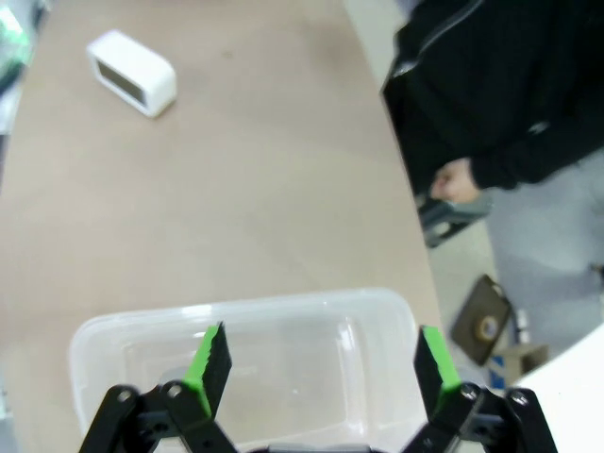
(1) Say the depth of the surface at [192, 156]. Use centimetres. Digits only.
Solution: 41.8
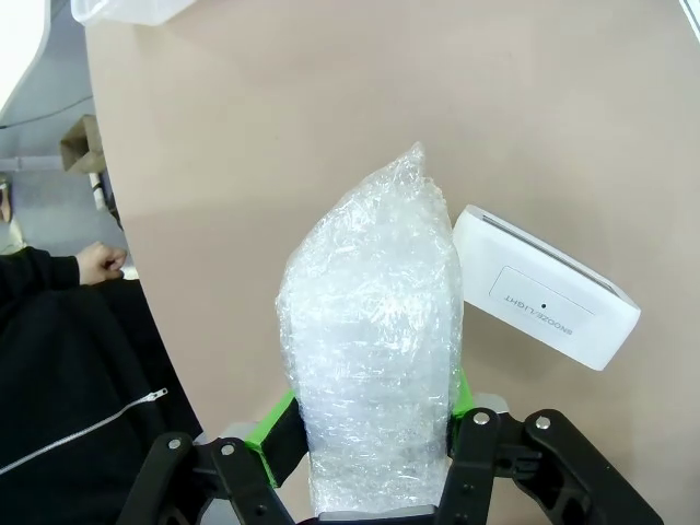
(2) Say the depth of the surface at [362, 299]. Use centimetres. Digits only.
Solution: 10.9
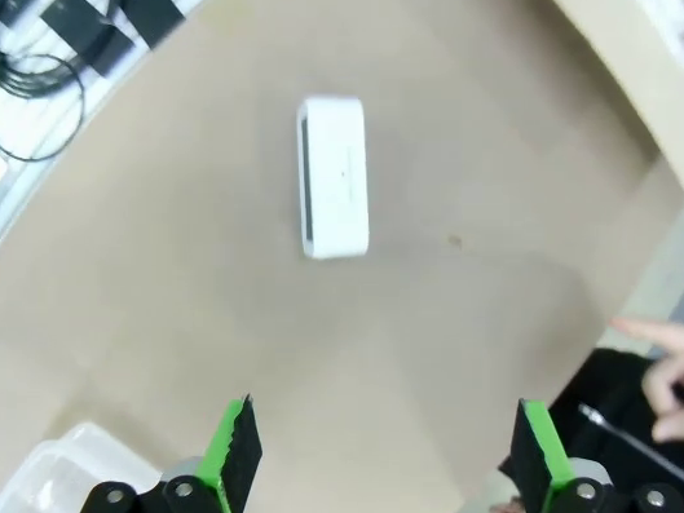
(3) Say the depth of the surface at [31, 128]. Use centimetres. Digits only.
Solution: 51.2
